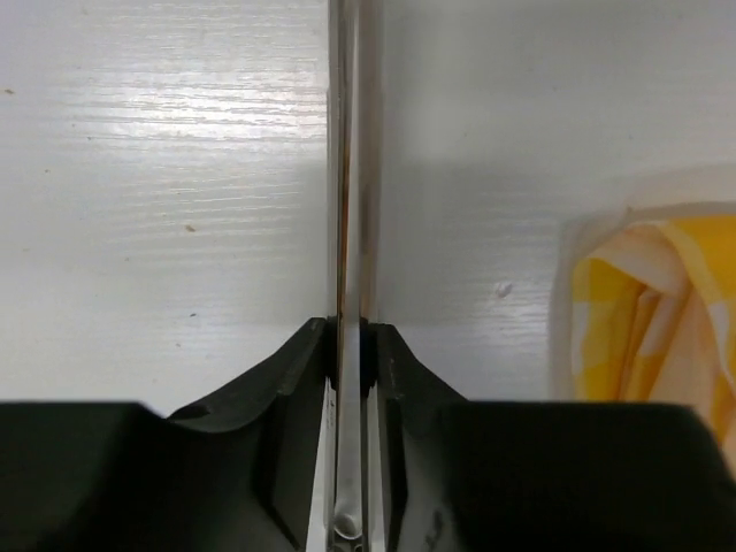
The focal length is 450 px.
**What's the range from the camera to the spot at x=469, y=59 (metres)?**
0.126

**I want to know how far the spot at x=261, y=259 is from the camera. Report lengths in metres.**
0.150

**If you stretched a string from the spot at x=576, y=184 straight to the spot at x=124, y=342, how long would it be (metres)?**
0.163

